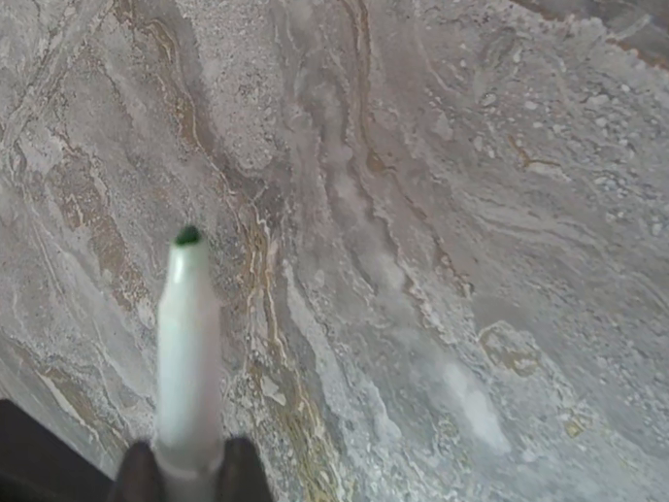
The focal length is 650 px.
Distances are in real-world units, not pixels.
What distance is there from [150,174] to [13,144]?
14.9 centimetres

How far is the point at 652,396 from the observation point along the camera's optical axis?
260 millimetres

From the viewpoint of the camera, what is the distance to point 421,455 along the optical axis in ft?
0.988

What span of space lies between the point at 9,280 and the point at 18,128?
10.3 cm

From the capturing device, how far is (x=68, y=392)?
1.360 feet

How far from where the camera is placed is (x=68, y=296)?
1.356 feet

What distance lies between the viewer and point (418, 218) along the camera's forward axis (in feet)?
0.970

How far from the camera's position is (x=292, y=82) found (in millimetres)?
324

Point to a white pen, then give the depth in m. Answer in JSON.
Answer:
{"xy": [186, 334], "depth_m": 0.084}

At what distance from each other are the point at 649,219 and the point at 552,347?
5.4 cm

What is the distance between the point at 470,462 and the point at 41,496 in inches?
7.26

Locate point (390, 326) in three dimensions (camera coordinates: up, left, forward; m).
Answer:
(-0.027, -0.021, 0.304)

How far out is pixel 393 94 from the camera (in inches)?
11.71

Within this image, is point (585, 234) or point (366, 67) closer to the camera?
point (585, 234)

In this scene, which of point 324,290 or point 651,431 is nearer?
point 651,431

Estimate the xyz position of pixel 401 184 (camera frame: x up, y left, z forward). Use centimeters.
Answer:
(2.9, -2.7, 29.9)

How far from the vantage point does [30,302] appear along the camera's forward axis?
1.427ft

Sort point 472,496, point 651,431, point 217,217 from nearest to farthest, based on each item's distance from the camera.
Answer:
point 651,431
point 472,496
point 217,217
